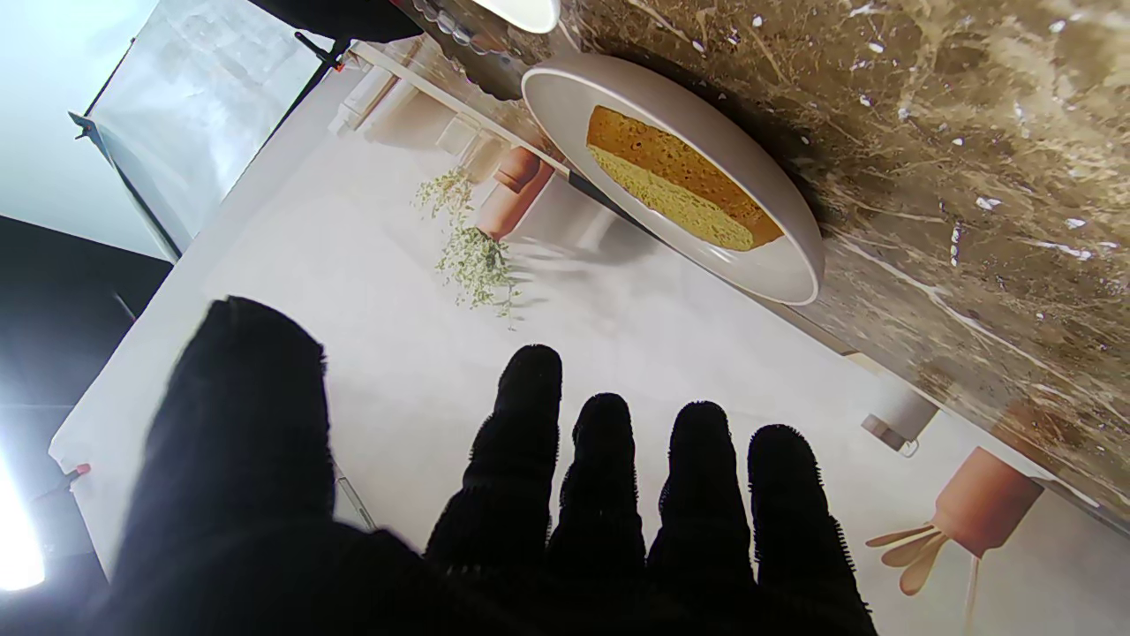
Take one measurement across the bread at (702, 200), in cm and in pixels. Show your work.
True span ≈ 15.1 cm
Opposite edges: (590, 120), (763, 244)
Span in the image = √((763 - 590)² + (244 - 120)²) = 213 px
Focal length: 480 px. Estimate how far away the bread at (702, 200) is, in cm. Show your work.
Depth = focal length × true span / span in the image = 480 × 15.1 / 213 = 34.0 cm
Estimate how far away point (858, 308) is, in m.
0.418
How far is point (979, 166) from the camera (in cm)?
18.0
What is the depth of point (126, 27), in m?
1.733
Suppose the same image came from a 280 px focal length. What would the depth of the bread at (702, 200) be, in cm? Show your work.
Depth = focal length × true span / span in the image = 280 × 15.1 / 213 = 19.8 cm
